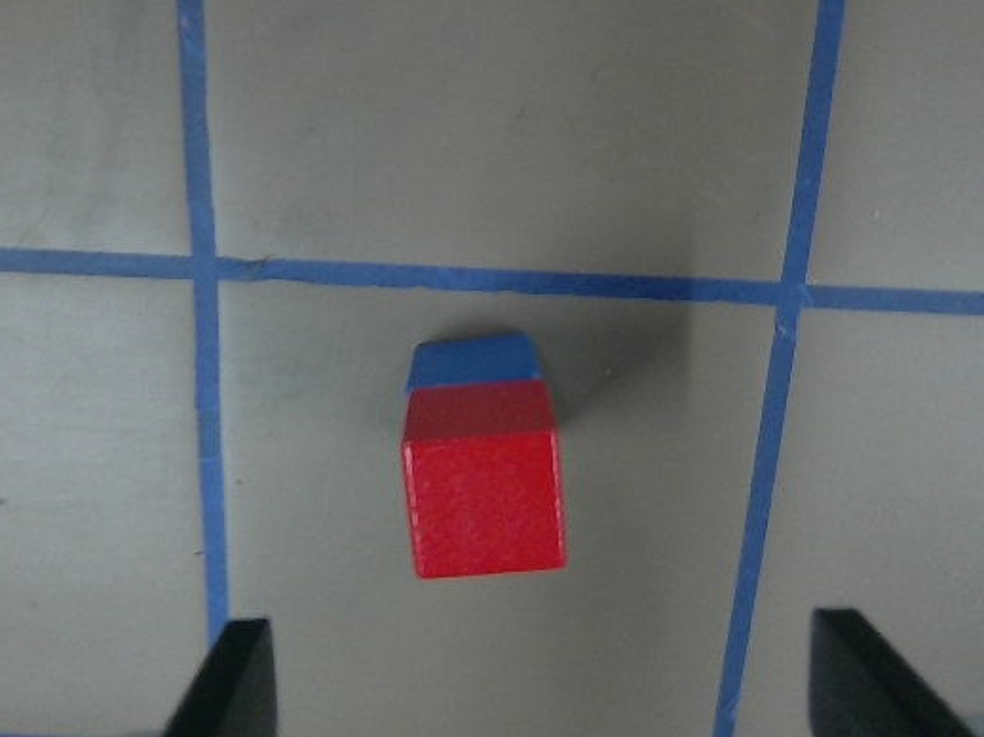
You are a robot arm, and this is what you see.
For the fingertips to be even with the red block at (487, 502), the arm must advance 4.6 inches.
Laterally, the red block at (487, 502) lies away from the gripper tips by 0.3 inches left.
